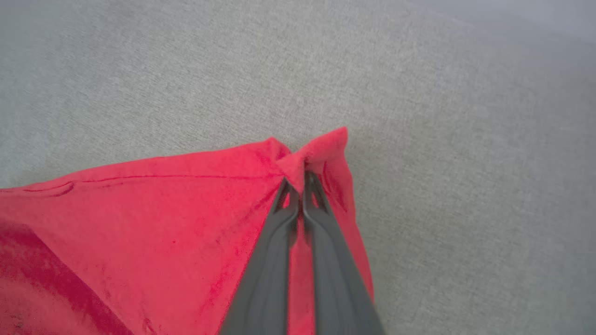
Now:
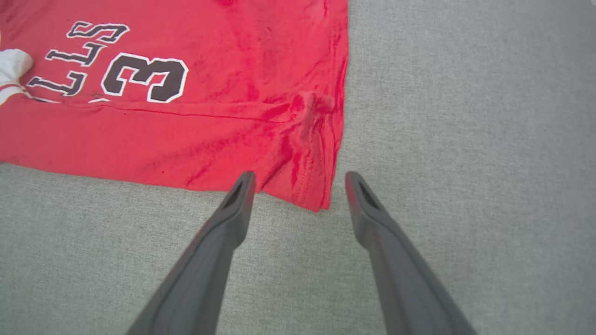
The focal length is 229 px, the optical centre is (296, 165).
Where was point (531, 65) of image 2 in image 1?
out of view
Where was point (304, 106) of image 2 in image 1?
moved
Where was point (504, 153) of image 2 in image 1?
out of view
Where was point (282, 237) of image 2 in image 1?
out of view
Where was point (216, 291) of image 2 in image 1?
on the gripper
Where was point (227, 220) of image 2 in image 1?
on the gripper
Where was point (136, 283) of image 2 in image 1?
out of view
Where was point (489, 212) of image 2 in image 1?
out of view
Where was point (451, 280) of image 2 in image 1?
out of view
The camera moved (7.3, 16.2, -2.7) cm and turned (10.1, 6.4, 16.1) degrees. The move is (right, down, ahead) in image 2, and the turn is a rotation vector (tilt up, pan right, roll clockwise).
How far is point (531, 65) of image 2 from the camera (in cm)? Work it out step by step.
Same point in image 1: out of view, so can't triangulate
Depth ≈ 20.5 cm
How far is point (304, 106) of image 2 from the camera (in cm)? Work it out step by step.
Same point in image 1: it moved, so can't triangulate
Depth ≈ 16.7 cm
